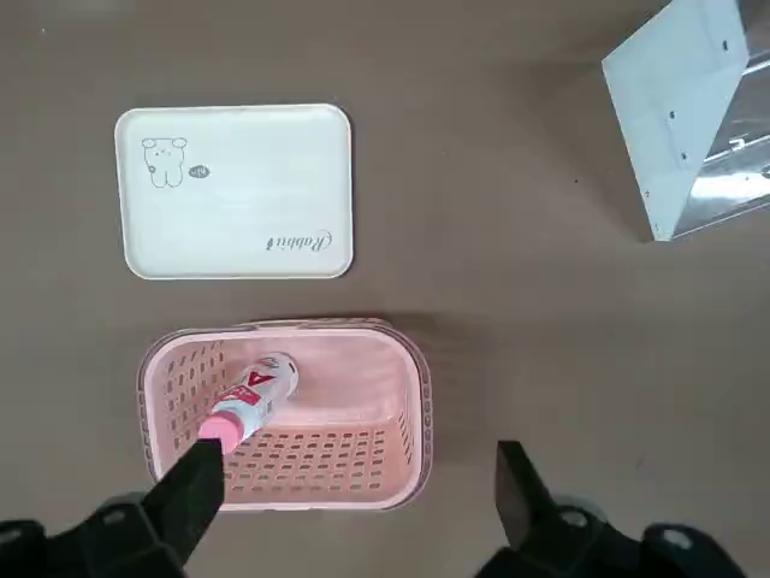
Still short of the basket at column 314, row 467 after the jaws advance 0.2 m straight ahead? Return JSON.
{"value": true}

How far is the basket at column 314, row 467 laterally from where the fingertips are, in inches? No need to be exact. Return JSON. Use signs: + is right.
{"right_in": -3}

